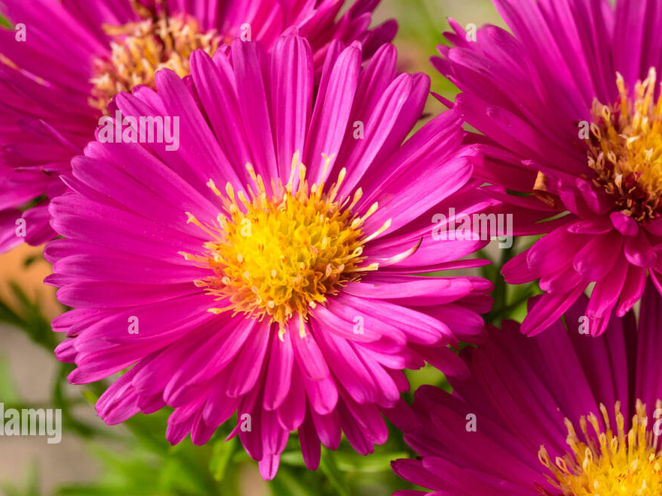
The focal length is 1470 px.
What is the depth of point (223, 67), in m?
0.100
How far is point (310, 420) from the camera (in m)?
0.095
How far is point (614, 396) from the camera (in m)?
0.107
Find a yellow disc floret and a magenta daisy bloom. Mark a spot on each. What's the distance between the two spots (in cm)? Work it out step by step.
Yellow disc floret: pixel (283, 246), depth ≈ 10.6 cm
Magenta daisy bloom: pixel (622, 464), depth ≈ 10.7 cm
Difference across the image ≈ 2.9 cm
Depth difference = 10.7 - 10.6 = 0.1 cm
Total distance = √(difference across the image² + depth difference²) = √(2.9² + 0.1²) = 2.9 cm
